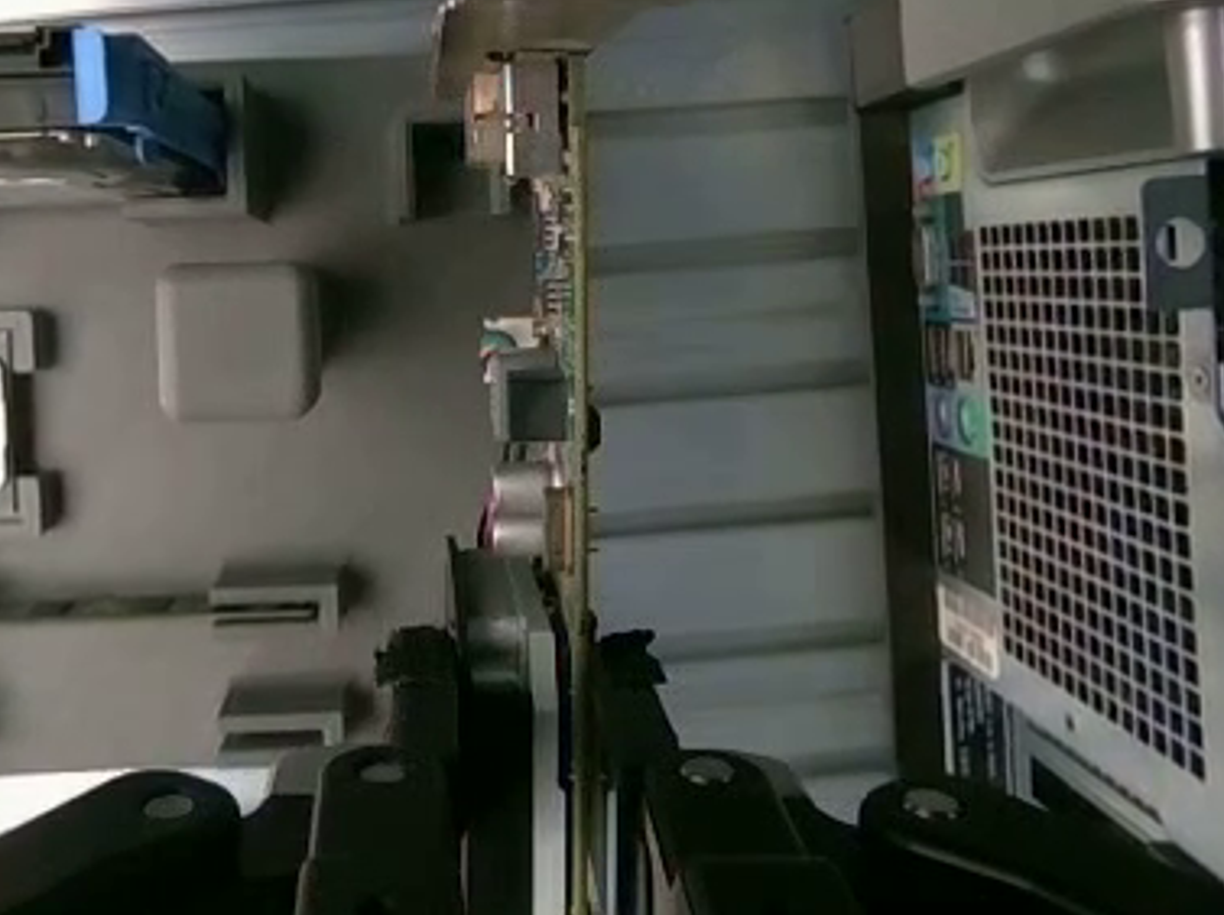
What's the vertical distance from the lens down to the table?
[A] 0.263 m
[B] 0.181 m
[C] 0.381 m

C

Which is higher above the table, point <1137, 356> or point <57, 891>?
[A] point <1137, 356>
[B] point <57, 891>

B

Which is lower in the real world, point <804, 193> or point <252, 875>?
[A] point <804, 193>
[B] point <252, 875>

A

